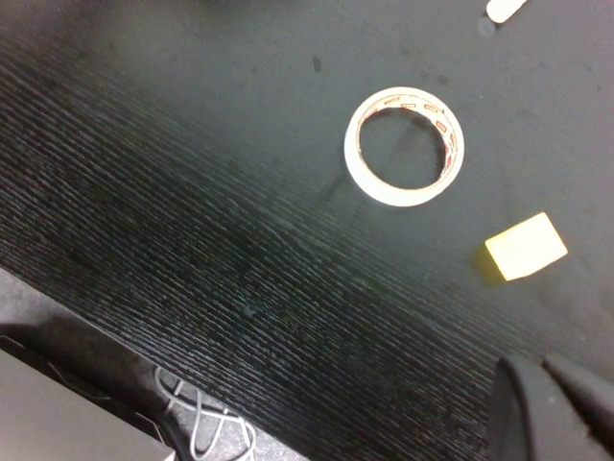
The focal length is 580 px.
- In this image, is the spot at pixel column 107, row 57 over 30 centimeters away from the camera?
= yes
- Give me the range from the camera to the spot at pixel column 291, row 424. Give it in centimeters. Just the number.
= 41.9
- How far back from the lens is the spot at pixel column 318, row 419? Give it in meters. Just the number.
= 0.423
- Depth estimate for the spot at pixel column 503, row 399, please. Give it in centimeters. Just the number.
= 10.7
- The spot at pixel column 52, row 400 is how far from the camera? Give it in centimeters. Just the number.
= 101.1
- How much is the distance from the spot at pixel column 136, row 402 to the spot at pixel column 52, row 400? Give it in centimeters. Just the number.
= 17.8
